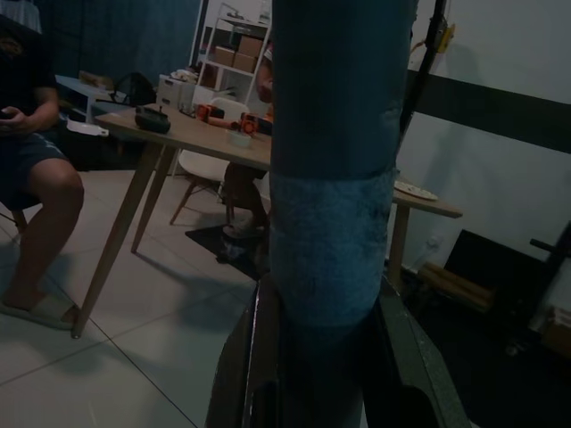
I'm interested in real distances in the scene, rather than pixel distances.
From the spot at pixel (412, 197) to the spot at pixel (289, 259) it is 1.164 meters.
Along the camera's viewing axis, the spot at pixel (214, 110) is 1.341 meters out.
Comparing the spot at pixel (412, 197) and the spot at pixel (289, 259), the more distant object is the spot at pixel (412, 197).
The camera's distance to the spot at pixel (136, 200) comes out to 1.080 meters.
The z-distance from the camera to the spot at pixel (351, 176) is 0.068 meters.
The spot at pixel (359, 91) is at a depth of 0.062 meters.
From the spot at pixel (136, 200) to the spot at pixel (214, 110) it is 0.465 meters.
